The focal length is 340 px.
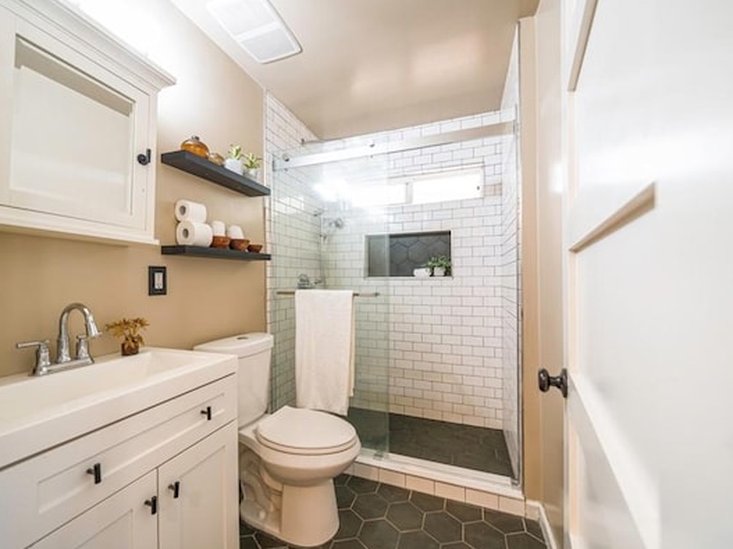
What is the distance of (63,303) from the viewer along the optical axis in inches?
43.2

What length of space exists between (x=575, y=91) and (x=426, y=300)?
2158 millimetres

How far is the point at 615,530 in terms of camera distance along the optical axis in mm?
468

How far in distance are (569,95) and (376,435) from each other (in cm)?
201

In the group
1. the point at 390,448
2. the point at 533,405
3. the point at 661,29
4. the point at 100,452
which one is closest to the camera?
the point at 661,29

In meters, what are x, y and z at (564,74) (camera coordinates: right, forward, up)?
(0.43, 0.77, 0.43)

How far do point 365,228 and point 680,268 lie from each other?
6.79 feet

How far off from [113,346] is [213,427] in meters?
0.55

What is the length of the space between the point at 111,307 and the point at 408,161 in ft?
7.68

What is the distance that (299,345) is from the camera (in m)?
2.05

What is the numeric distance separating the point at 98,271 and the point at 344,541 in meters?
1.54

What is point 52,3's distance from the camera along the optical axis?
962 millimetres

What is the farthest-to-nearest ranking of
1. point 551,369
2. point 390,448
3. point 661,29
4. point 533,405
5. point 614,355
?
point 390,448, point 533,405, point 551,369, point 614,355, point 661,29

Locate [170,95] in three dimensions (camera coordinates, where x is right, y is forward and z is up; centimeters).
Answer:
(-91, 154, 83)

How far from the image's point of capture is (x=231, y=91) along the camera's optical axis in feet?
6.34

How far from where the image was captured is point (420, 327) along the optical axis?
2787 millimetres

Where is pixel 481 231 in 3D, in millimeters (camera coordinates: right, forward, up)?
(877, 2654, 327)

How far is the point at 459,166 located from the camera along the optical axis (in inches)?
108

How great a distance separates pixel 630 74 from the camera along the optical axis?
417 millimetres

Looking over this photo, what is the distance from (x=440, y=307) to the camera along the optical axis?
275cm

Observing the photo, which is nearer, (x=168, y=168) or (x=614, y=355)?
(x=614, y=355)

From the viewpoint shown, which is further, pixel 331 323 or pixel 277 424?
pixel 331 323

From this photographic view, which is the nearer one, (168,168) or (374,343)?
(168,168)
